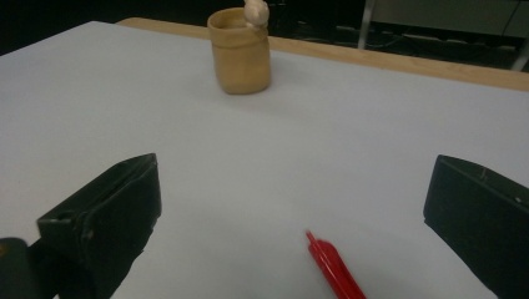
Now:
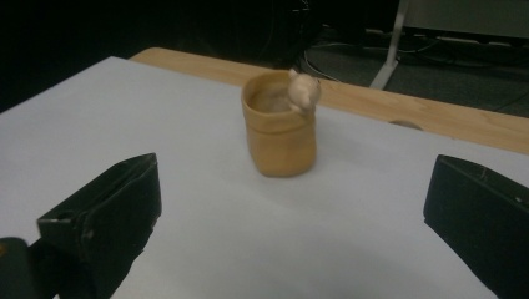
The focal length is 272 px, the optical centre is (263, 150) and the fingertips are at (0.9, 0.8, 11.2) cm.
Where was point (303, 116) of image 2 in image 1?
[255, 32]
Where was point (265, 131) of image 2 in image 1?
[226, 46]
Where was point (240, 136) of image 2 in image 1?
[210, 71]
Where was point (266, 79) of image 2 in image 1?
[229, 15]
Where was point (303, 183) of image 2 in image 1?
[261, 98]
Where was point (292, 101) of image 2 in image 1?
[247, 19]
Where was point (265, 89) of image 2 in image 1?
[229, 24]
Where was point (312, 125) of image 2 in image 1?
[266, 46]
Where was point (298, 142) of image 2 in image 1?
[254, 59]
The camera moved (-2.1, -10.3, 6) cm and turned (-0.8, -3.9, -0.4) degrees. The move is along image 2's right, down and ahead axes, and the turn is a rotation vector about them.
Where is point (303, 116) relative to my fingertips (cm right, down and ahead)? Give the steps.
In image 1: (255, 32)
Lens distortion: small
Corrected for the turn = (255, 32) rotated by (0.8, 3.9, 0.4) degrees = (274, 27)
Disparity in y = 27 − 116 = -89 px
Pixels from centre = 27 − 150 = -123 px
Depth = (focal length × move down − pixels from centre × move ahead) / disparity = (272 × (-10.3) − (-123) × 6) / (-89) = (-2801.6 − (-738)) / (-89) = -2063.6 / (-89) = 23.2 cm
Right of the camera = (x − centre x) × depth / focal length = (303 − 263) × 23.2 / 272 = 3.4 cm
Down from the camera = (y − centre y) × depth / focal length = (116 − 150) × 23.2 / 272 = -2.9 cm
From the fingertips = (right, down, depth) − fingertips = (3.4, -2.9, 23.2) − (0.9, 0.8, 11.2) = (2.5, -3.7, 12.0) cm
If I closed now, would that point be between the fingertips? no
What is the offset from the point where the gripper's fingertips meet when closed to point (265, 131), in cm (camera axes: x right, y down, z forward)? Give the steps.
In image 1: (226, 46)
Lens distortion: small
Corrected for the turn = (226, 46) rotated by (0.8, 3.9, 0.4) degrees = (245, 42)
Disparity in y = 42 − 131 = -89 px
Pixels from centre = 42 − 150 = -108 px
Depth = (focal length × move down − pixels from centre × move ahead) / disparity = (272 × (-10.3) − (-108) × 6) / (-89) = (-2801.6 − (-648)) / (-89) = -2153.6 / (-89) = 24.2 cm
Right of the camera = (x − centre x) × depth / focal length = (265 − 263) × 24.2 / 272 = 0.2 cm
Down from the camera = (y − centre y) × depth / focal length = (131 − 150) × 24.2 / 272 = -1.7 cm
From the fingertips = (right, down, depth) − fingertips = (0.2, -1.7, 24.2) − (0.9, 0.8, 11.2) = (-0.7, -2.5, 13.0) cm
If I closed now, would that point be between the fingertips? no
